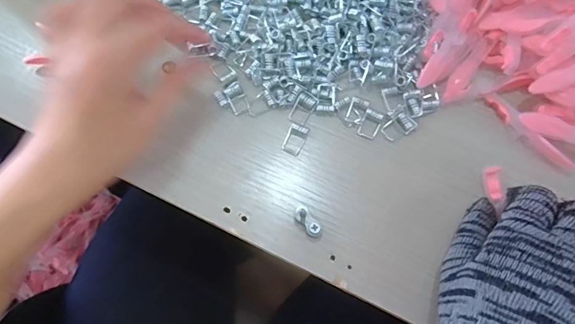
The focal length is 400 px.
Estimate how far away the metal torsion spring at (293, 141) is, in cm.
30.8
